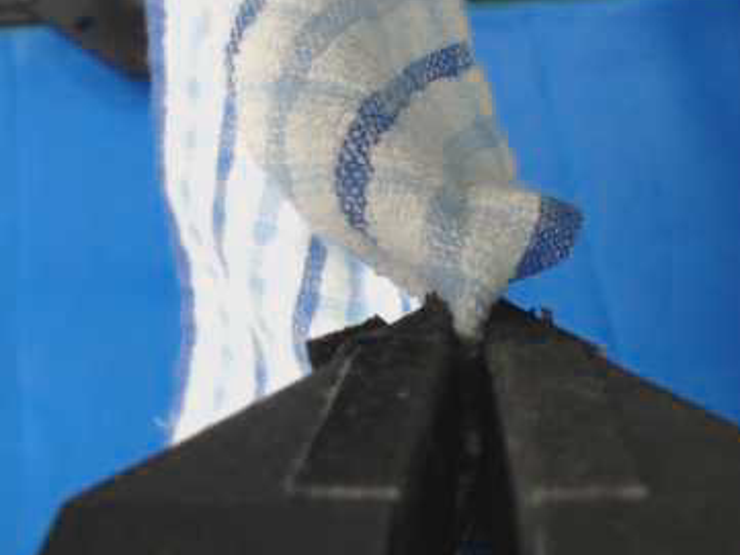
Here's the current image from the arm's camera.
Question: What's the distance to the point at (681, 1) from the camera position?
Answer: Measured from the camera, the point at (681, 1) is 61.2 cm away.

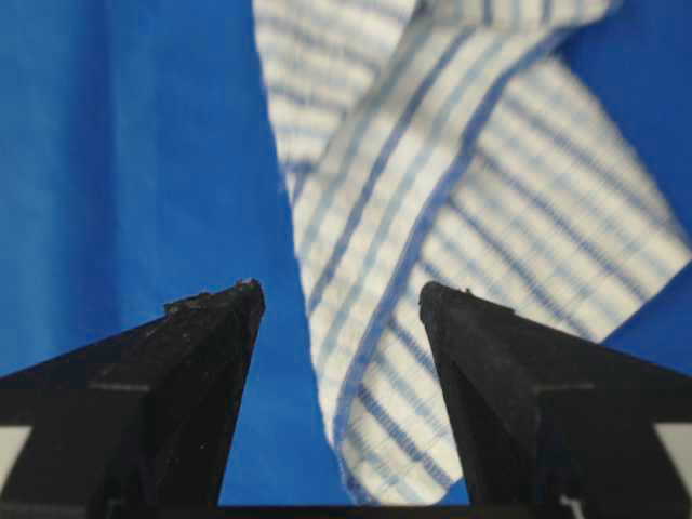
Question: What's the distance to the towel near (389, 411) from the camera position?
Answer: Measured from the camera, the towel near (389, 411) is 27.6 cm away.

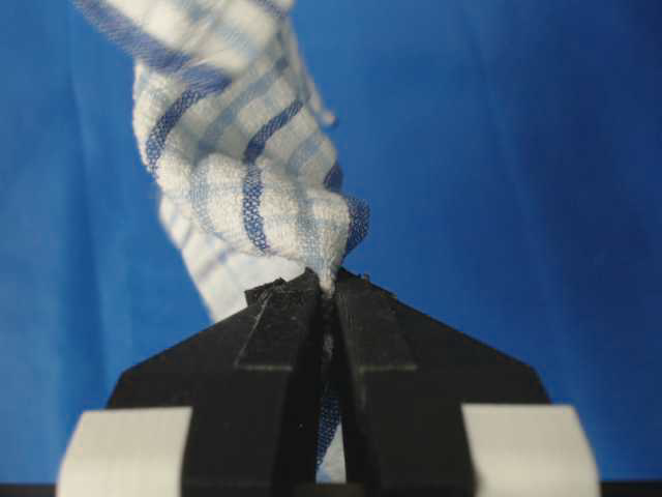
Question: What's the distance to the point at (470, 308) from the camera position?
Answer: Measured from the camera, the point at (470, 308) is 42.1 cm away.

